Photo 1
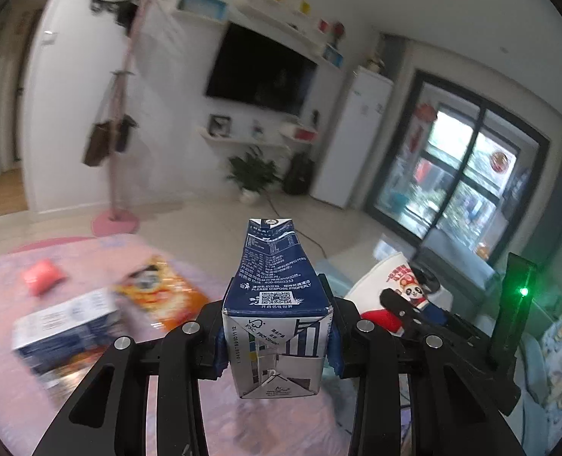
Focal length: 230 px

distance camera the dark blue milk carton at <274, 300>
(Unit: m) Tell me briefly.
It's roughly 0.08 m from the lens.

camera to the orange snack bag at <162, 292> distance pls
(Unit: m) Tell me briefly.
Maybe 0.25 m.

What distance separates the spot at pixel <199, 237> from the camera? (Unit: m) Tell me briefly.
1.55 m, roughly.

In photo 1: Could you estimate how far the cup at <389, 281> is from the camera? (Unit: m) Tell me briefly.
I'd estimate 0.22 m.

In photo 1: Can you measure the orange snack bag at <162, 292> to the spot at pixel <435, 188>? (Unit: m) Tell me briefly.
Somewhere around 3.62 m.

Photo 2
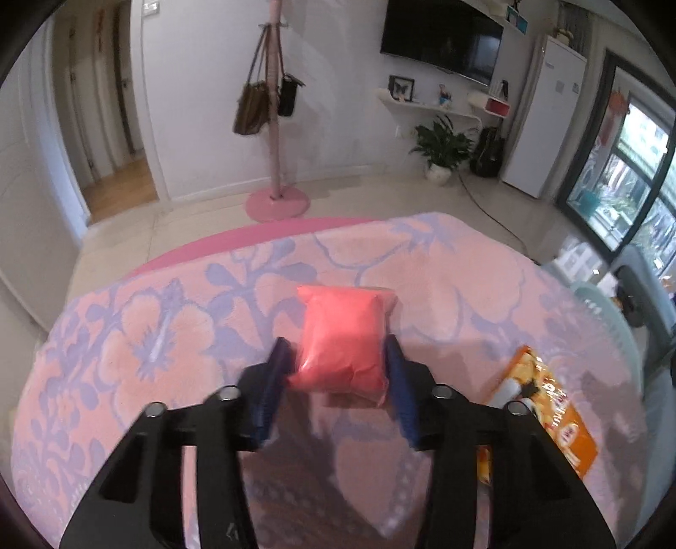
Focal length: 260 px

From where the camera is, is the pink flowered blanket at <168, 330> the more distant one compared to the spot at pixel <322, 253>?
No

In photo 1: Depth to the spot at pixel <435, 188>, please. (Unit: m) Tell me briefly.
That's 2.88 m.

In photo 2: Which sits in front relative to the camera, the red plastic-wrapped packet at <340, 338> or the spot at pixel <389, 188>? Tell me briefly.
The red plastic-wrapped packet at <340, 338>.

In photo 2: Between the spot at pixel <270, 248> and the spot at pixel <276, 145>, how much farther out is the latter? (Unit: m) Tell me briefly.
My estimate is 0.99 m.

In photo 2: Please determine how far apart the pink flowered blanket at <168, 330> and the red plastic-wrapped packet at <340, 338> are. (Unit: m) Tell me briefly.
approx 0.10 m

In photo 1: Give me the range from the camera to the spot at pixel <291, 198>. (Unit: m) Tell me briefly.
Maybe 2.63 m.

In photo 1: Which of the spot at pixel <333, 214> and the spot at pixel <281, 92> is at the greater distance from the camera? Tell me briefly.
It's the spot at pixel <333, 214>.

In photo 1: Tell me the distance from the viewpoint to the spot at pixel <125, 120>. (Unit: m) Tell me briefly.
The spot at pixel <125, 120> sits about 1.01 m away.

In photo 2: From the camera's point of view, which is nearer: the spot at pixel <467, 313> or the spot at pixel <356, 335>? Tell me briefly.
The closer one is the spot at pixel <356, 335>.

